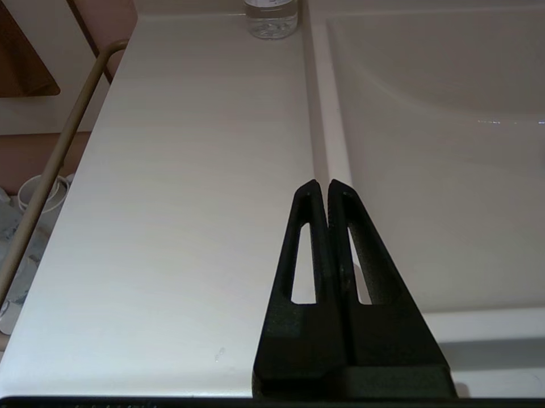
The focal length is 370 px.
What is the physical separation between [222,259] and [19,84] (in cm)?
59.8

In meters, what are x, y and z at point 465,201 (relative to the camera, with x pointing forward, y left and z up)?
(0.382, -0.204, 0.003)

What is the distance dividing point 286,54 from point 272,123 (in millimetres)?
135

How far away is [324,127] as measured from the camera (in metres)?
0.27

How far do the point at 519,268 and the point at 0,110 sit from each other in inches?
37.62

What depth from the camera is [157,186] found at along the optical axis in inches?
14.01

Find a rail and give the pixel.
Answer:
[42,187]

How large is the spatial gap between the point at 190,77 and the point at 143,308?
29.5 centimetres

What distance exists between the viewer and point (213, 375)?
246 millimetres

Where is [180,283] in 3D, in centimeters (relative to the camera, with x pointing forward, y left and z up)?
(29.2, 7.1, -6.2)

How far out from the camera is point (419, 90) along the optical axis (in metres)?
0.45

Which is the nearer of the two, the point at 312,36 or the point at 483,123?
the point at 312,36

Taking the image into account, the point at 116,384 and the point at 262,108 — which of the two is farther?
the point at 262,108

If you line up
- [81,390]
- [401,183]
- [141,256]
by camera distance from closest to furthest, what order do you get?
[81,390], [141,256], [401,183]

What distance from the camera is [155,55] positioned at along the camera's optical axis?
0.50 m

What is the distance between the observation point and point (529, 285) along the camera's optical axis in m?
0.32

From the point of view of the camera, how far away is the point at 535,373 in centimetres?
22.5

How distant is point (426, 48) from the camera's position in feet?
1.37
